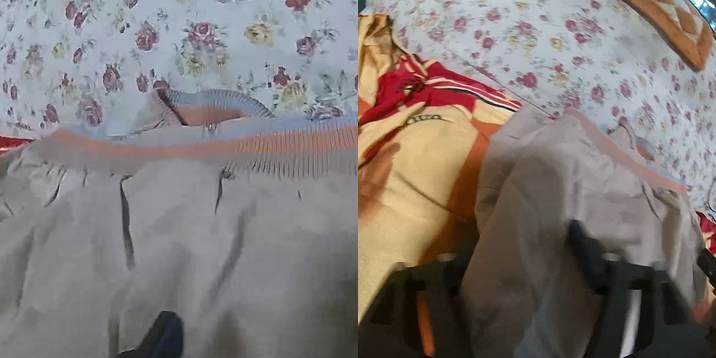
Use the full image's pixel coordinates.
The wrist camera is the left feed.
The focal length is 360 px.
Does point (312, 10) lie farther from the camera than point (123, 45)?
nope
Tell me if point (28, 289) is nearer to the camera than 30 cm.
yep
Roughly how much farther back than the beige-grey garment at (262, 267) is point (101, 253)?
3.0 cm, approximately.
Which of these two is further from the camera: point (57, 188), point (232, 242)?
Point (57, 188) lies farther out.
